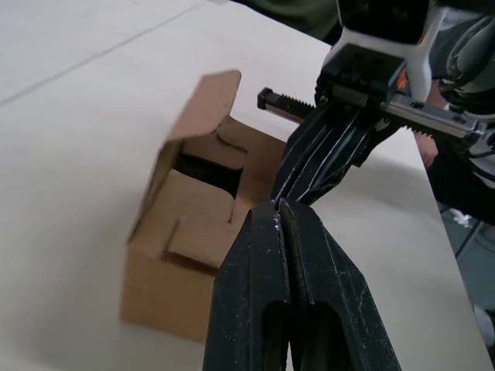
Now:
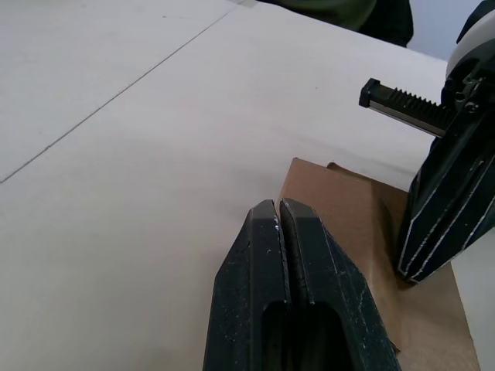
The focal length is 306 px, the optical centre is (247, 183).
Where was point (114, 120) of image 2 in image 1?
[73, 92]
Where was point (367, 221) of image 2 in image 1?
[246, 168]
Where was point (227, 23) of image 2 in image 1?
[194, 19]
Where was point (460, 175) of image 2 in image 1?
[308, 138]
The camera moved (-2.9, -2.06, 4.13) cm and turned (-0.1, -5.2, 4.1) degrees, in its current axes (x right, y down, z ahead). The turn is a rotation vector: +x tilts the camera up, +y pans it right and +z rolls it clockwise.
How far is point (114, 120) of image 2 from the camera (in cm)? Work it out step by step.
Same point in image 1: (73, 92)
Lens distortion: small
Corrected for the turn = (73, 92) rotated by (0.1, 5.2, -4.1) degrees = (102, 107)
Shift in y = 107 - 120 = -13 px
Pixels from centre = 107 - 183 = -76 px
Depth = (focal length * move down - pixels from centre * move ahead) / shift = (306 * (-2.06) - (-76) * 4.13) / (-13) = (-630.36 - (-313.88)) / (-13) = -316.48 / (-13) = 24.3 cm
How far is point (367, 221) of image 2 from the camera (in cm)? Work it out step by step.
Same point in image 1: (246, 168)
Lens distortion: small
Corrected for the turn = (246, 168) rotated by (0.1, 5.2, -4.1) degrees = (273, 167)
Shift in x = 273 - 367 = -94 px
Pixels from centre = 273 - 247 = 26 px
Depth = (focal length * move right - pixels from centre * move ahead) / shift = (306 * (-2.9) - 26 * 4.13) / (-94) = (-887.4 - 107.38) / (-94) = -994.78 / (-94) = 10.6 cm
